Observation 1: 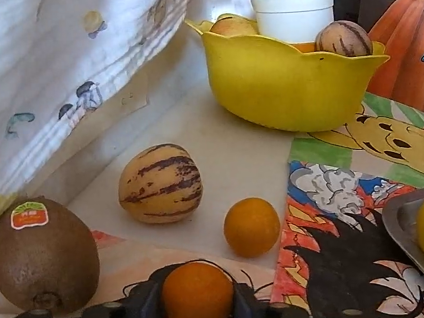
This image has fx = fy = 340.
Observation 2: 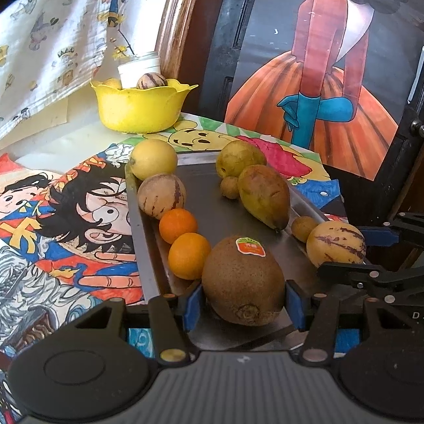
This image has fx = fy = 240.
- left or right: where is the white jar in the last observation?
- Left
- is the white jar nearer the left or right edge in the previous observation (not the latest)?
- Right
